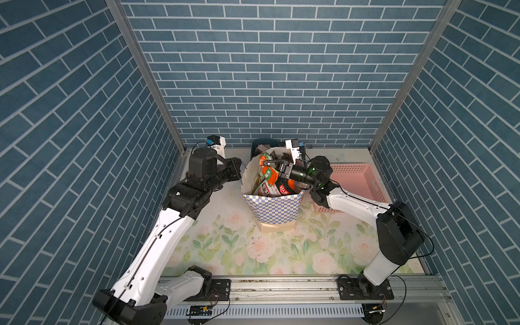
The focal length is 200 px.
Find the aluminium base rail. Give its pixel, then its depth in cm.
(251, 291), 76.1 cm
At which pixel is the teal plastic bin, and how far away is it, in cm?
(264, 141), 120.9 cm
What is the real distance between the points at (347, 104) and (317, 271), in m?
0.813
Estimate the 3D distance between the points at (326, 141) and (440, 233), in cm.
69.9
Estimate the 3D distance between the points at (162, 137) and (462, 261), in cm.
138.0
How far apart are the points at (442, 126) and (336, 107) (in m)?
0.458
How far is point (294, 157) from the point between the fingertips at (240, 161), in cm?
18.8
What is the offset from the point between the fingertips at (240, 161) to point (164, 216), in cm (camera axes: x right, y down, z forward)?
-12.9, 12.5, -25.6
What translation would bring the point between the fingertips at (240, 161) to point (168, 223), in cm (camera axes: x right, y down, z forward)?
-11.4, 13.8, -26.7
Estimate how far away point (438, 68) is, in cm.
79.0
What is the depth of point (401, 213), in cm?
48.4
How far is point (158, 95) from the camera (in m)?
0.973
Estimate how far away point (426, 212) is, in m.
0.843
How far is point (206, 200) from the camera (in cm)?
49.5
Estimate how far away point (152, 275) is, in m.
0.393
